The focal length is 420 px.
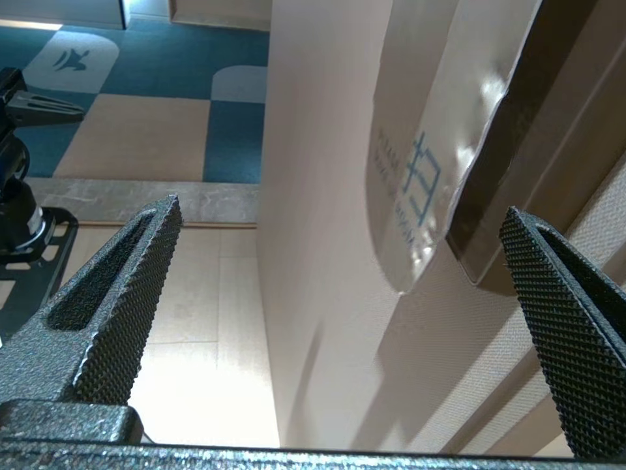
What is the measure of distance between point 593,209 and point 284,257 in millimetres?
685

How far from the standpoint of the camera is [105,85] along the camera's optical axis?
201.5 centimetres

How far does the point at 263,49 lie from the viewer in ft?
8.367

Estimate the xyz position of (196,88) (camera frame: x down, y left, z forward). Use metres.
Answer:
(-0.732, 0.584, 2.087)

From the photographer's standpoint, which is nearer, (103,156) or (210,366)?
(210,366)

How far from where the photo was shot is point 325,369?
514 mm

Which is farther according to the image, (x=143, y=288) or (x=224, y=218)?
(x=224, y=218)

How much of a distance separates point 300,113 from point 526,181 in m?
0.517

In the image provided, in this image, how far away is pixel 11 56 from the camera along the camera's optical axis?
2.149 metres

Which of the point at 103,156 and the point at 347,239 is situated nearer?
the point at 347,239

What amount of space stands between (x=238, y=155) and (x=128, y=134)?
47.6 centimetres

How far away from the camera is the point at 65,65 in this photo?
2.127 metres

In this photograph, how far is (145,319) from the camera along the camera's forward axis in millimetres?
93

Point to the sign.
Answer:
[413, 170]

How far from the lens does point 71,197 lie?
1408mm

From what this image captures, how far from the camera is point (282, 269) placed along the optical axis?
33.29 inches

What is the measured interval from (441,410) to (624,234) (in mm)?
150

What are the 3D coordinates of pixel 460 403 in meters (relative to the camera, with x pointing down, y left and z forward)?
(0.087, -0.076, 0.219)
